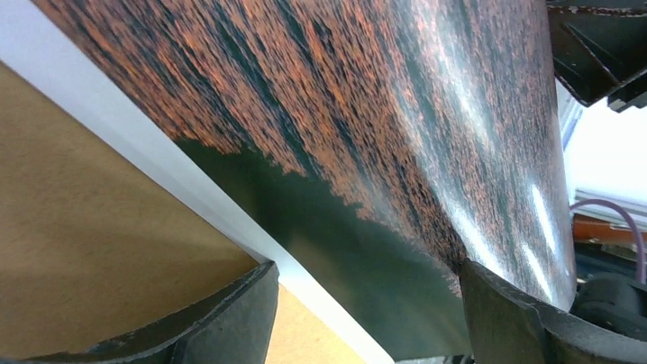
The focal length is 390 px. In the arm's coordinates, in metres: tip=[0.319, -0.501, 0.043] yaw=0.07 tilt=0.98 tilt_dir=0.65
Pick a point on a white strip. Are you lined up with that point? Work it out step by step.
White strip: at (25, 40)
Spot straight below the gripper: (361, 263)
Error right in the image ≈ -0.077 m
Error up in the image ≈ 0.078 m
Image right, in the arm's axes = (cos(yaw), sin(yaw)) = (cos(0.07), sin(0.07)) = (0.998, 0.070)
Image up, in the arm's axes = (-sin(yaw), cos(yaw)) = (-0.070, 0.998)
Move = error right × image right + error up × image up = -0.077 × (0.998, 0.070) + 0.078 × (-0.070, 0.998) = (-0.082, 0.072) m
Target = tip + move = (0.319, -0.501) + (-0.082, 0.072) = (0.237, -0.429) m
Length of the move = √((-0.082)² + 0.072²) = 0.109 m
Lined up (within 0.02 m)? 0.109 ≥ 0.02, so no
